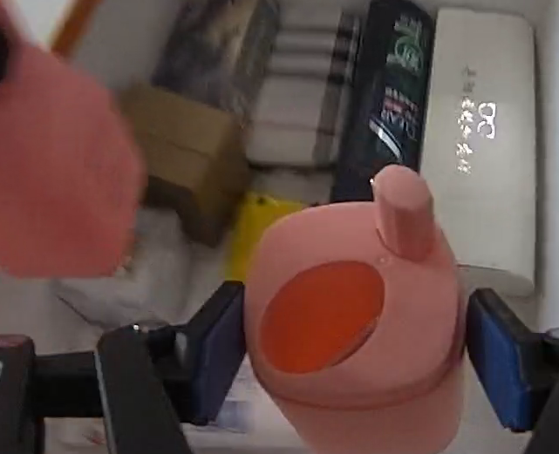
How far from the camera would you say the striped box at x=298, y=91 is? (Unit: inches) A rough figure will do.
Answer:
13 inches
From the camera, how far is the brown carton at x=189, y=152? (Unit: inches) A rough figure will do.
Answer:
11 inches
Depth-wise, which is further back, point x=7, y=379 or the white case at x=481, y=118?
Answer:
The white case at x=481, y=118
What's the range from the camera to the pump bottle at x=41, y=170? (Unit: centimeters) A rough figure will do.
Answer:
15 centimeters
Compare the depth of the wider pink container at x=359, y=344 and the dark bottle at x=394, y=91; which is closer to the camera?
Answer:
The wider pink container
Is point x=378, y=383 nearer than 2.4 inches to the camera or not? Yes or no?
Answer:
No
